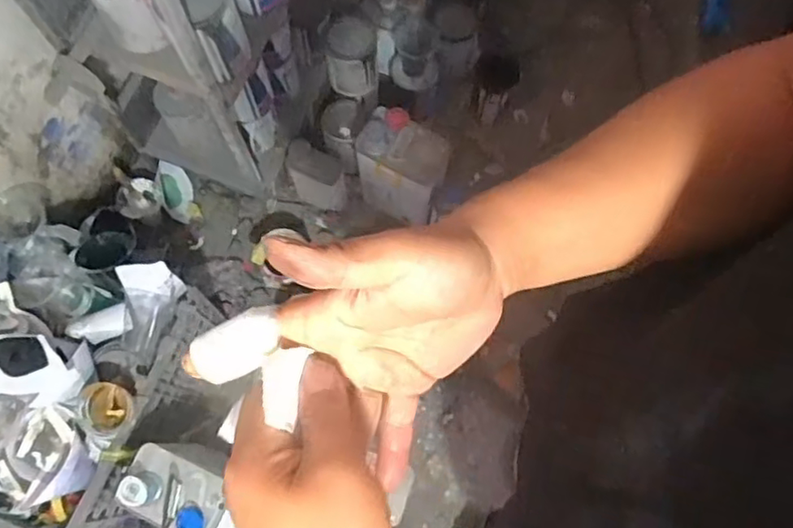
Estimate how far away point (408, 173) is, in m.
1.233
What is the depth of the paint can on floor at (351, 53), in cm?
132.2
